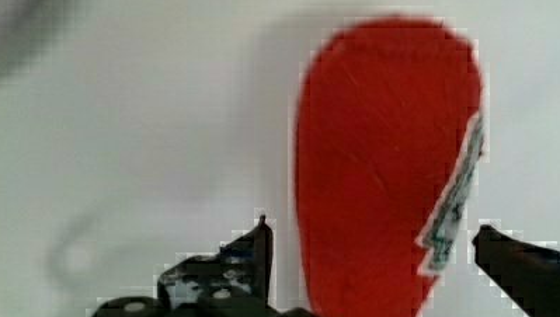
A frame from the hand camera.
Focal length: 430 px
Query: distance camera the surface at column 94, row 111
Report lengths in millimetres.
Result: 203 millimetres
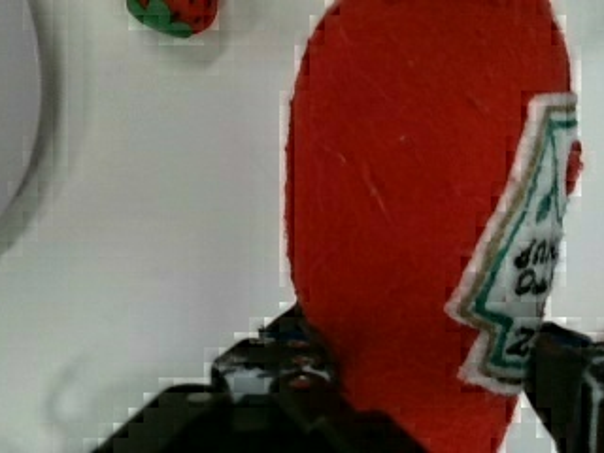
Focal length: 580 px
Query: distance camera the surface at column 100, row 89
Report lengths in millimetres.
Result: 314 millimetres
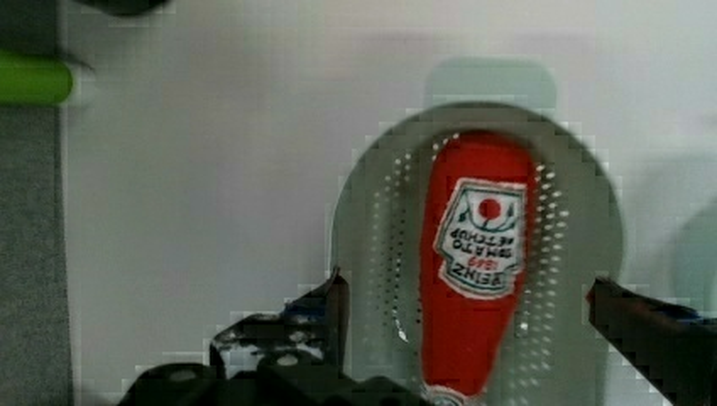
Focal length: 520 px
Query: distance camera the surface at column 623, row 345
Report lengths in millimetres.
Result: 149 millimetres
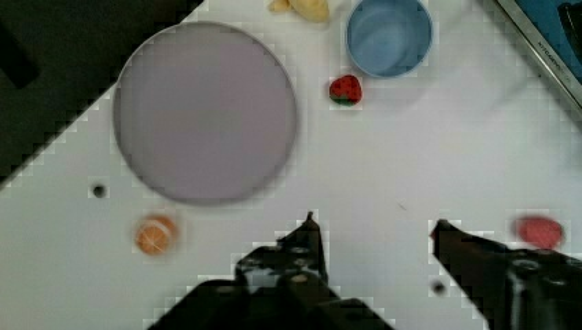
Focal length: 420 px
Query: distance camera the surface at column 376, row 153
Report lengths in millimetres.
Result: 590 millimetres
